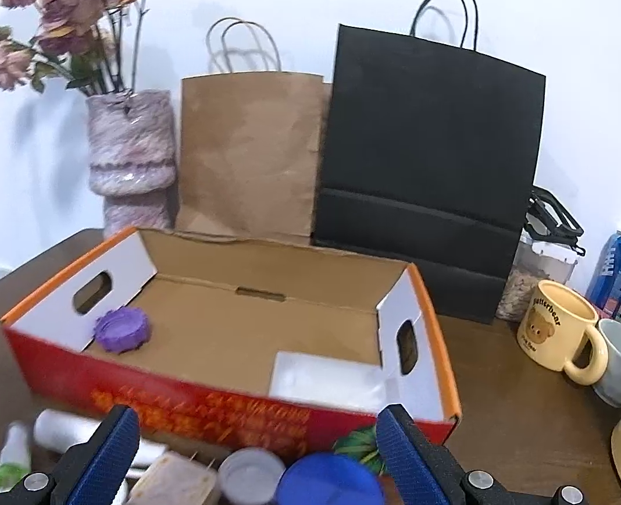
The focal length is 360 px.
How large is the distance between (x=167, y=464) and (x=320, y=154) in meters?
0.39

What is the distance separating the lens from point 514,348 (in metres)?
0.38

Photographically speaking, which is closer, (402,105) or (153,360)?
(153,360)

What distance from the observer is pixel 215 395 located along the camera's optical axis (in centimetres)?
18.2

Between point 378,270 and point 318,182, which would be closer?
point 378,270

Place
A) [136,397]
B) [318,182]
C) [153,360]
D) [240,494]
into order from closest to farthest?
[240,494] < [136,397] < [153,360] < [318,182]

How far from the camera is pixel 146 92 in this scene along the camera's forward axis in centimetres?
40.2

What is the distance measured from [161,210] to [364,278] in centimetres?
31.3

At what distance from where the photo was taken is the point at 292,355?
0.832 ft

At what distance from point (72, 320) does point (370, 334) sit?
29.8 cm

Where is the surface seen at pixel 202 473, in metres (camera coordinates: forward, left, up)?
(0.162, 0.057, -0.120)

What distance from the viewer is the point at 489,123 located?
35.3cm

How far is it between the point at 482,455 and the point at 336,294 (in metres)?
0.23

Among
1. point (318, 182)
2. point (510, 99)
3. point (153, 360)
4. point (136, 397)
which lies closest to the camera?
point (136, 397)

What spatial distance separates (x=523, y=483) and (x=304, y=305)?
0.29 metres

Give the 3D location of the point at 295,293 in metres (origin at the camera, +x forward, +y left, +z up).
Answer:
(0.408, 0.017, -0.047)

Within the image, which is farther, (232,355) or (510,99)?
(510,99)

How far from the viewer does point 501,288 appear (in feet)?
1.34

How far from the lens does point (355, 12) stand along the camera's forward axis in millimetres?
418

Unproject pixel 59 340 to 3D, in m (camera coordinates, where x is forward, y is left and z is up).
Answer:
(0.246, 0.215, -0.070)

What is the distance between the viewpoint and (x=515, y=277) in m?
0.42

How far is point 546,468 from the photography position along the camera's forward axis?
21.6 centimetres

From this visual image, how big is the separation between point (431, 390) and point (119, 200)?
452mm
